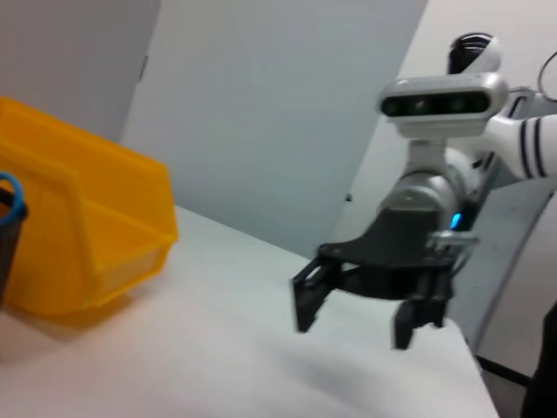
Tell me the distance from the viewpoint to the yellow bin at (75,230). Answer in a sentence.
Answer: The distance from the camera to the yellow bin at (75,230) comes out to 37.4 cm.
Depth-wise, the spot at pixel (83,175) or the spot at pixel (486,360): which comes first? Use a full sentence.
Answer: Between the spot at pixel (83,175) and the spot at pixel (486,360), the one closer to the camera is the spot at pixel (83,175).
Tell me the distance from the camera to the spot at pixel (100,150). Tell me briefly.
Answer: The depth of the spot at pixel (100,150) is 50.1 cm.
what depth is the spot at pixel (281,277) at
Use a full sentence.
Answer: The distance from the camera to the spot at pixel (281,277) is 69.6 cm.
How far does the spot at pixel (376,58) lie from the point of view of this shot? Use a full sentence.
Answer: The camera is separated from the spot at pixel (376,58) by 86.9 cm.
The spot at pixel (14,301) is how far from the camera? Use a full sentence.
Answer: In this image, the depth of the spot at pixel (14,301) is roughly 40.2 cm.
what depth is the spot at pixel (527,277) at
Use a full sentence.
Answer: The z-distance from the camera to the spot at pixel (527,277) is 235.5 cm.
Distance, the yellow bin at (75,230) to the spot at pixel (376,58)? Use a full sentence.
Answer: A straight line from the yellow bin at (75,230) to the spot at pixel (376,58) would be 63.9 cm long.
